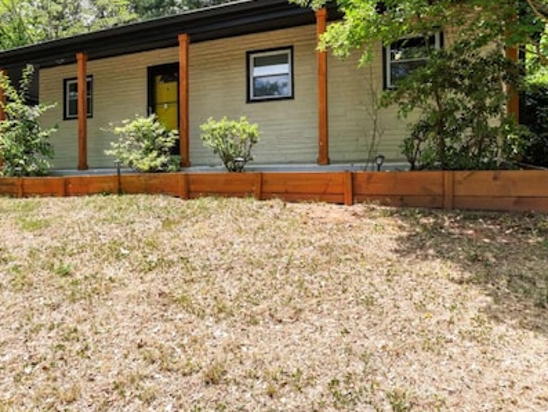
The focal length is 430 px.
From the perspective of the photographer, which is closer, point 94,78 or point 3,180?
point 3,180

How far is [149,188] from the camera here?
660 cm

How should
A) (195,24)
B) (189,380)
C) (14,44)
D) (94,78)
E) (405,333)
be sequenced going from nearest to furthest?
(189,380), (405,333), (195,24), (94,78), (14,44)

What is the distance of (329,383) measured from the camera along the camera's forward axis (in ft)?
8.13

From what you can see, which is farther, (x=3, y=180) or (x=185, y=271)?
(x=3, y=180)

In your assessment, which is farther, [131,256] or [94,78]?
[94,78]

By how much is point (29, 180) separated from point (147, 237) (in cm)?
414

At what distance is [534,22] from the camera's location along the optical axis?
5.18 m

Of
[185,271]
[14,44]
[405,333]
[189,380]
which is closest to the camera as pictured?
[189,380]

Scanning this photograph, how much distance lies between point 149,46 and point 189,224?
5059mm

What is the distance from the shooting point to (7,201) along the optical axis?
6834 mm

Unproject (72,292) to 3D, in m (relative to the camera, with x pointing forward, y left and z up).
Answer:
(3.42, 1.69, -0.72)

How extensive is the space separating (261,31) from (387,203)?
4.55 m

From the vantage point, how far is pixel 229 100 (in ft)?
28.5

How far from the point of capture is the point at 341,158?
26.4ft

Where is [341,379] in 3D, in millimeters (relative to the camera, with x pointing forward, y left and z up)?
(2507, -363, -966)

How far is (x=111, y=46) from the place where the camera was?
821 cm

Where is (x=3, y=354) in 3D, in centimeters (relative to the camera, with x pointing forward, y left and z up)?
(268, 180, -99)

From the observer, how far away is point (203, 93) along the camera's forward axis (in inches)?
349

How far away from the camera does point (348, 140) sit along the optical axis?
315 inches

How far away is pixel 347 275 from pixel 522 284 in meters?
1.29

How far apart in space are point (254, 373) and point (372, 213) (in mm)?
3087

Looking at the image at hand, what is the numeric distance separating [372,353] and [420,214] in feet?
9.04
